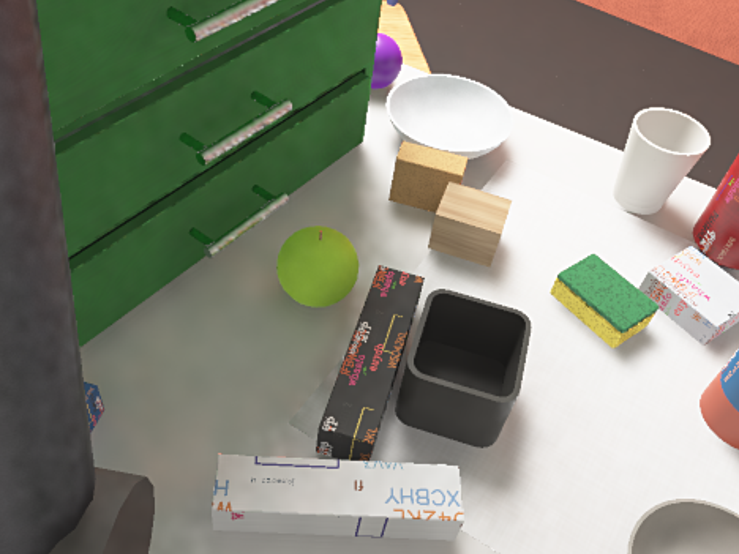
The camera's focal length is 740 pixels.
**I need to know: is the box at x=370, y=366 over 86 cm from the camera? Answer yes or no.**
No

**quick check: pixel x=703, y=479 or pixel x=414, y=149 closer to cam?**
Closer: pixel x=703, y=479

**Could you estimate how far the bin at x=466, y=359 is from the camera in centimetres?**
It's roughly 67.8 cm from the lens.

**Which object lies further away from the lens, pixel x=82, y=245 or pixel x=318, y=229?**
Pixel x=318, y=229 is deeper.

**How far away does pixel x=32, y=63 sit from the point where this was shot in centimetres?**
22.8 cm from the camera.

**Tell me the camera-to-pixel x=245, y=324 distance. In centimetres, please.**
Maybe 68.0 cm.

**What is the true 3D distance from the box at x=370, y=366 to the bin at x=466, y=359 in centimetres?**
Just about 10.9 cm.

